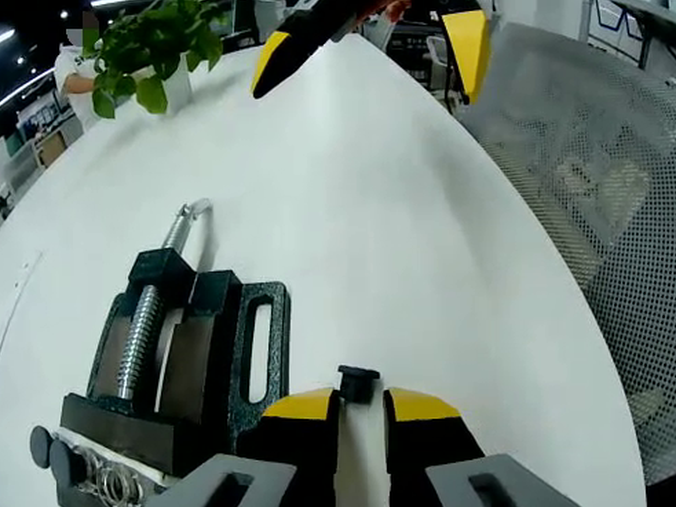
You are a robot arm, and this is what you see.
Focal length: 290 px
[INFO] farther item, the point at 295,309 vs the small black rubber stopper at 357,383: The point at 295,309.
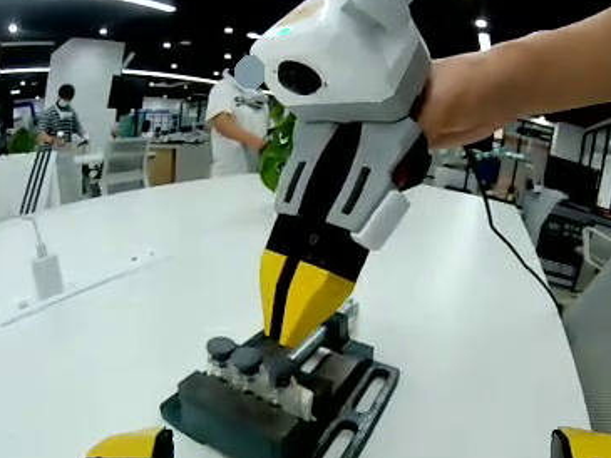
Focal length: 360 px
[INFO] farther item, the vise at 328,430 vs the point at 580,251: The point at 580,251.
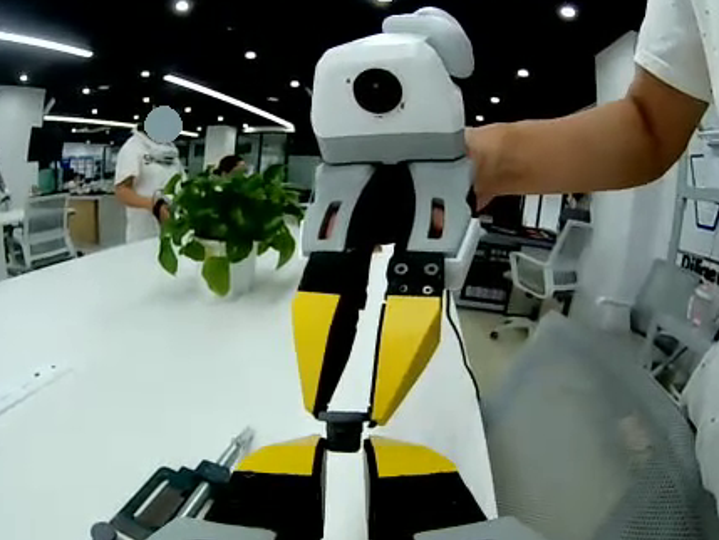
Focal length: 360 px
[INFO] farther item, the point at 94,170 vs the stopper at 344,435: The point at 94,170.
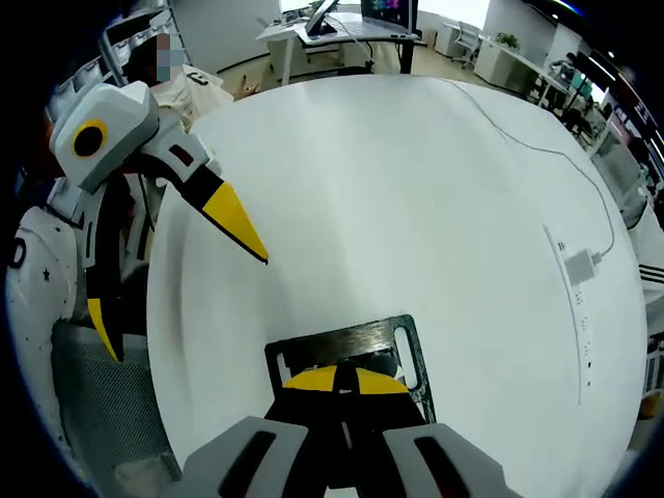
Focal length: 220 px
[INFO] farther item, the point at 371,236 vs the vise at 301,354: The point at 371,236.
